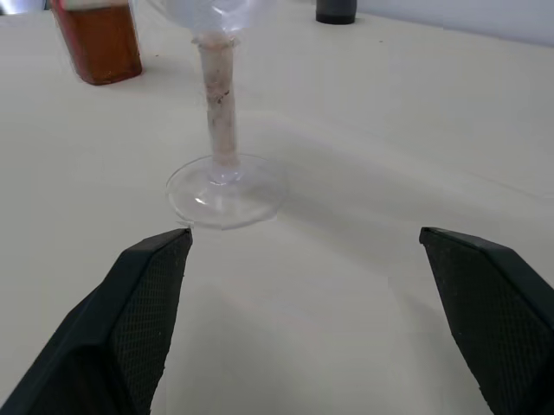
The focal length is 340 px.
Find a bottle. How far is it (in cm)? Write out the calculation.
Location: (97, 28)
Edge pixels: (67, 44), (134, 31)
Size in the image = √((134 - 67)² + (44 - 31)²) = 68 px
Actual size ≈ 5.7 cm
Distance = focal length × actual size / size in the image = 340 × 5.7 / 68 = 28.5 cm
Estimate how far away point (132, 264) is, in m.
0.070
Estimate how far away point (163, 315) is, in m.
0.077
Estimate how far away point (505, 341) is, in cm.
6.7
